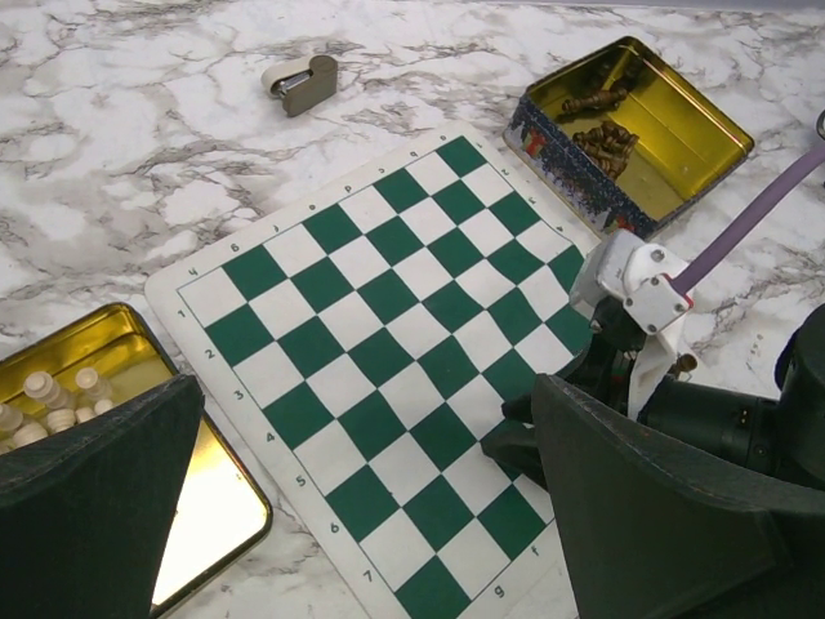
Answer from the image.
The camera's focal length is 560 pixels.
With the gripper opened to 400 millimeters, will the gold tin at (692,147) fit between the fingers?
Yes
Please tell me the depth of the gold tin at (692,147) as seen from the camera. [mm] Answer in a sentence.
Along the camera's viewing axis, the gold tin at (692,147) is 563 millimeters out.
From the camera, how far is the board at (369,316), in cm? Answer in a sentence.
The board at (369,316) sits 43.0 centimeters from the camera.
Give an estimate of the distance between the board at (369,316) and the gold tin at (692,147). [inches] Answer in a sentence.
The estimated distance from the gold tin at (692,147) to the board at (369,316) is 15.3 inches.
